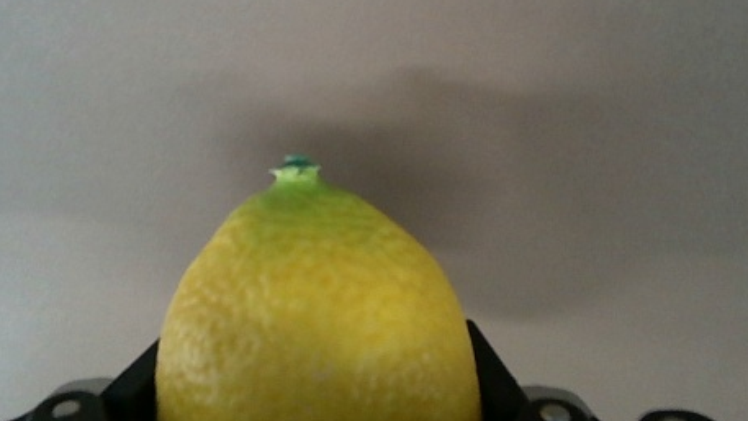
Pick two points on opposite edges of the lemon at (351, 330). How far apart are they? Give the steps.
True size ≈ 5.6 cm
Edges: (162, 330), (467, 330)
Apparent size = 467 - 162 = 305 px
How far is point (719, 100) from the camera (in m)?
0.149
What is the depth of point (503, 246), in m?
0.185
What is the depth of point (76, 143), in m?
0.186
